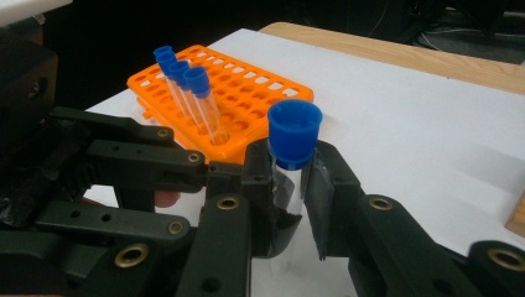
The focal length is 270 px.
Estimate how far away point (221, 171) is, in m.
0.12
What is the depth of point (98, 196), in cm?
28.5
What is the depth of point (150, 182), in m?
0.13
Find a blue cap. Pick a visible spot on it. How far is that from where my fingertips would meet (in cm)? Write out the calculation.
Where the fingertips would meet: at (283, 163), depth ≈ 11.2 cm
Blue cap: at (295, 133), depth ≈ 6.6 cm
Forward = object depth − fingertip depth = 6.6 − 11.2 = -4.6 cm
Right of the fingertips ≈ -0.1 cm
Down from the fingertips ≈ -1.0 cm
Distance = √(forward² + right² + down²) = √((-4.6)² + (-0.1)² + (-1.0)²) = 4.7 cm
